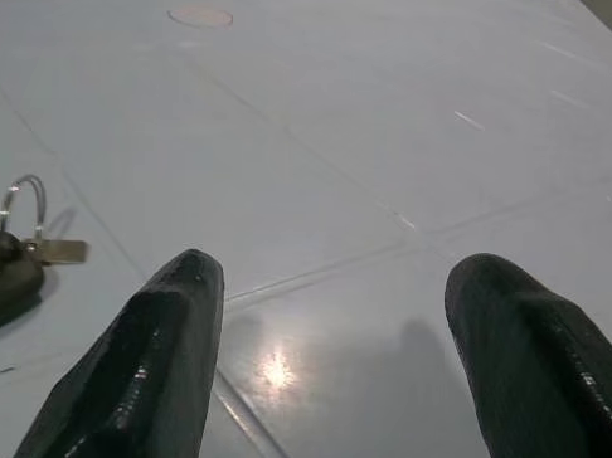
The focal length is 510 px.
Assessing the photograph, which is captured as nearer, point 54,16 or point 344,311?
point 344,311

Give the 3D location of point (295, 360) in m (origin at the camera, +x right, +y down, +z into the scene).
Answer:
(-0.003, 0.041, 0.158)

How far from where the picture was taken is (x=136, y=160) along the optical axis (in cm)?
22.9

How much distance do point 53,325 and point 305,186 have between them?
12.3cm

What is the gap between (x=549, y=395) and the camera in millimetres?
66

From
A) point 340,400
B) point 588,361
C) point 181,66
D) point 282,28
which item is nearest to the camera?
point 588,361

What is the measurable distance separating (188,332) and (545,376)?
0.049 metres

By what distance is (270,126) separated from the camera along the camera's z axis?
0.905ft

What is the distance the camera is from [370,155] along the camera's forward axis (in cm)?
26.9

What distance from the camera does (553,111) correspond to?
366 mm

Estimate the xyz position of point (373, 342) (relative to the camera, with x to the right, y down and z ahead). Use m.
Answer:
(0.022, 0.038, 0.168)

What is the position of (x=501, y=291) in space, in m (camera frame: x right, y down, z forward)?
(0.032, 0.010, 0.084)

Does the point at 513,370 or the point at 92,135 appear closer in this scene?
the point at 513,370

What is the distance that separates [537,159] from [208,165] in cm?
19.1

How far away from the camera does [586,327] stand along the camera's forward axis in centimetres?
7.1

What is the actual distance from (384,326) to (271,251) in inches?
2.06

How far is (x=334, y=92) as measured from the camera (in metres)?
0.325

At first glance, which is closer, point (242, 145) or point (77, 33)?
point (242, 145)

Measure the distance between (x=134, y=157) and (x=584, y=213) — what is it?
0.222 metres

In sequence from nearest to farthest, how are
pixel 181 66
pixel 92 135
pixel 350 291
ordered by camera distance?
pixel 350 291
pixel 92 135
pixel 181 66

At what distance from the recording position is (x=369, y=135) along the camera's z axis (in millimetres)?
287

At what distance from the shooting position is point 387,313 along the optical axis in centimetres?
18.0

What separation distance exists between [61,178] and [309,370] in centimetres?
13.2
